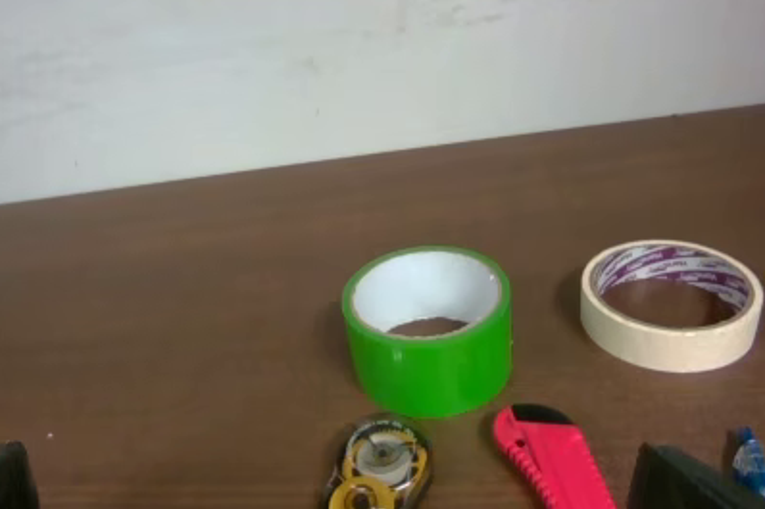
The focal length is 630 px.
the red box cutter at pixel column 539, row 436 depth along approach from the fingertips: 151 millimeters.
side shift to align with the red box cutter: 90 millimeters to the right.
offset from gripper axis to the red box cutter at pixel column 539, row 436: 90 millimeters to the right / 126 millimeters down.
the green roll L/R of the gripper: Right.
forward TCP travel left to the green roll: 262 millimeters.
